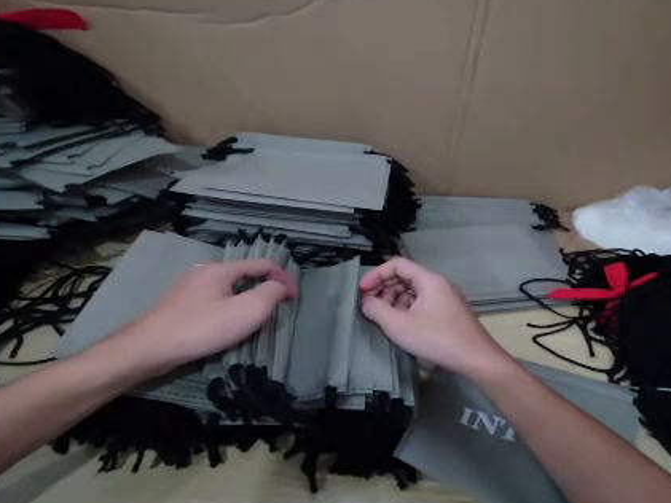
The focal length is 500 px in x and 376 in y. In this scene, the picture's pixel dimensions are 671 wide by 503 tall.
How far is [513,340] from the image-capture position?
1.616ft

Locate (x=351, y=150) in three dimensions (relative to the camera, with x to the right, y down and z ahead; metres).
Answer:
(0.022, -0.169, 0.627)

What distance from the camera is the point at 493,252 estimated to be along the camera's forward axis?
610 millimetres

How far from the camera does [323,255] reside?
0.53 metres

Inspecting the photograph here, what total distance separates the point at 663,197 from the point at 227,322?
0.59m

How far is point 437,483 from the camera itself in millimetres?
352

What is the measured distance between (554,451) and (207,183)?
1.366 ft

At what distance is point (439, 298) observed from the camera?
37.7cm

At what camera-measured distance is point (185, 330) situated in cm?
29.9

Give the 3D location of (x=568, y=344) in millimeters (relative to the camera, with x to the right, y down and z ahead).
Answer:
(235, 125, 483)

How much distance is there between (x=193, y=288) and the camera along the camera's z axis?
0.32m

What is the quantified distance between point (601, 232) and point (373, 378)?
49.4 centimetres

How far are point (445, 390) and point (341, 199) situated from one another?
25.1 cm

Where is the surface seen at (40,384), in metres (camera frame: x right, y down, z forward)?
(-0.148, 0.089, 0.269)

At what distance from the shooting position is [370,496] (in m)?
0.35

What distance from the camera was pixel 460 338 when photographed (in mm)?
352

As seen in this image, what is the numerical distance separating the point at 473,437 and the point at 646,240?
1.474ft
